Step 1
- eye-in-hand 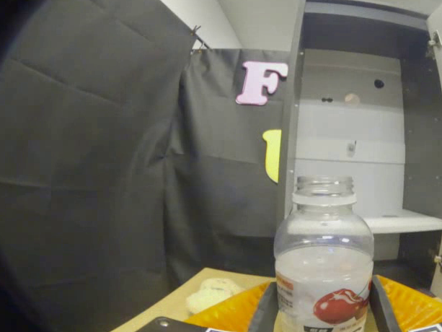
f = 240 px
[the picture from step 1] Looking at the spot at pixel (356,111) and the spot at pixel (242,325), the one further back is the spot at pixel (356,111).
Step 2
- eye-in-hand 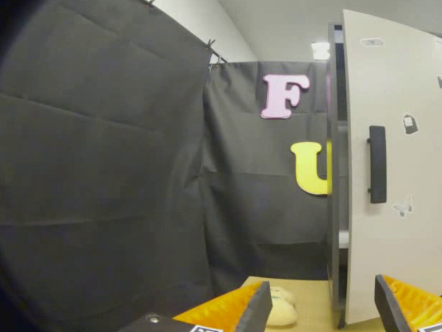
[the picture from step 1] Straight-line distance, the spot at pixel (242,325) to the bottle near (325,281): 1.9 inches.
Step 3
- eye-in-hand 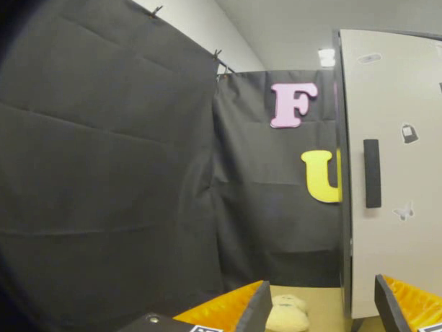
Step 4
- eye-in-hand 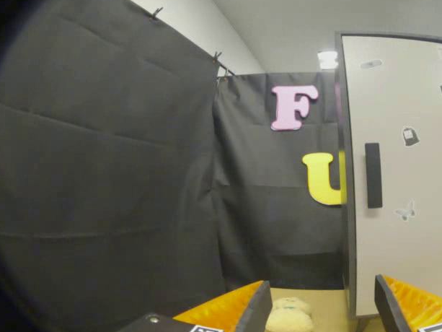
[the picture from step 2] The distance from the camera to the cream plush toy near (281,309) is 22.8 inches.
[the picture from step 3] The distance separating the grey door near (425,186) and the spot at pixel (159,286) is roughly 42.1 inches.
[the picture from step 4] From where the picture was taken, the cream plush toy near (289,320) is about 21.0 inches away.
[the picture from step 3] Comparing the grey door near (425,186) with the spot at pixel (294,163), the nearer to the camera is the grey door near (425,186).
